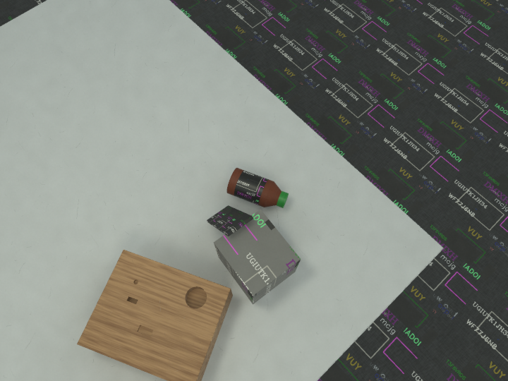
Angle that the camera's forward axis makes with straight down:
23°
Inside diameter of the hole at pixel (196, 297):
0.035 m
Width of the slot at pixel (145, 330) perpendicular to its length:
0.011 m
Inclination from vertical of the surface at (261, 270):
90°
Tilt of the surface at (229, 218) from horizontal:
56°
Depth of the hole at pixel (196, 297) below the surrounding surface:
0.019 m
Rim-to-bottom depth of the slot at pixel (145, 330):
0.004 m
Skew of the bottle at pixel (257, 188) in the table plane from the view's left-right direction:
22°
